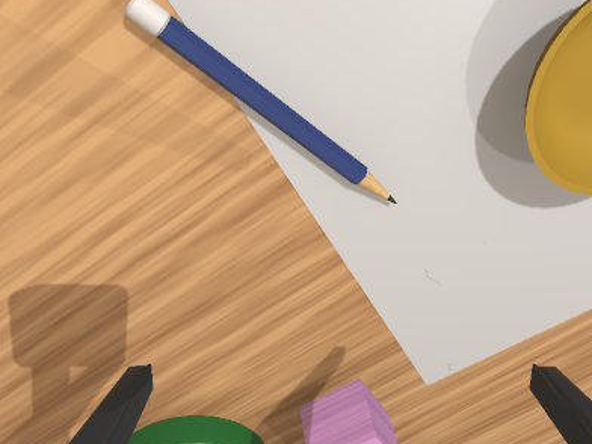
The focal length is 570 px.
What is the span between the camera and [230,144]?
0.224 metres

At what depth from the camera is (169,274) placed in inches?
9.99

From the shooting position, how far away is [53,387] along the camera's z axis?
282 mm

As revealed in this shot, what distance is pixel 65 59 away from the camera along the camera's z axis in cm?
20.0

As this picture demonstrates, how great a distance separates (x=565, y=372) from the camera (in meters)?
0.327

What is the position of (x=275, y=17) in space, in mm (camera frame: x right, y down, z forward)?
(-7, -71, 201)

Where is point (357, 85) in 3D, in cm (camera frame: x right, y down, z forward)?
(2.3, -5.1, 21.7)

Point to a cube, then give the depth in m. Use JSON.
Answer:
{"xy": [351, 440], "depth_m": 0.281}

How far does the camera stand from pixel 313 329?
283 millimetres

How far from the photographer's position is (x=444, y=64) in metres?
0.217

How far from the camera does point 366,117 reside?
0.225 meters

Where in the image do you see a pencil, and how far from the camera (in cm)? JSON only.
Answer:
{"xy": [248, 91], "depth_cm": 20.4}
